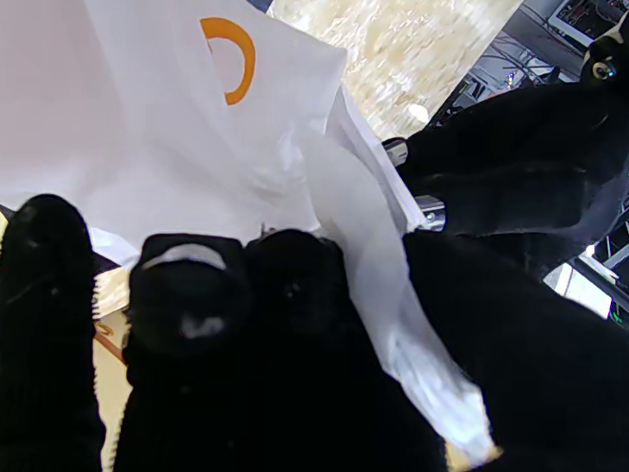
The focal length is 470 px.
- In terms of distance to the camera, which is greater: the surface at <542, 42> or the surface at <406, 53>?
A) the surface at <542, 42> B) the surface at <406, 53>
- A) the surface at <542, 42>
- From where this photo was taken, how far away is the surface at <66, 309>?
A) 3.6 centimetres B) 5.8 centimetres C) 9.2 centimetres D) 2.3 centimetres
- C) 9.2 centimetres
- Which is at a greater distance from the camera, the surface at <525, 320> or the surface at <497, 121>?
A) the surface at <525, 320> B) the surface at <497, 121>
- B) the surface at <497, 121>
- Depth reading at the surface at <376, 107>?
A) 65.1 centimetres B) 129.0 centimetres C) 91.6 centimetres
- A) 65.1 centimetres
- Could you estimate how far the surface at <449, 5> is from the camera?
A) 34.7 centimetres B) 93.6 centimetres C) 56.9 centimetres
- C) 56.9 centimetres
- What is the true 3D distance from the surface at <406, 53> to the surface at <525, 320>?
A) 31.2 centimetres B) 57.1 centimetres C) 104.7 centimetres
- B) 57.1 centimetres
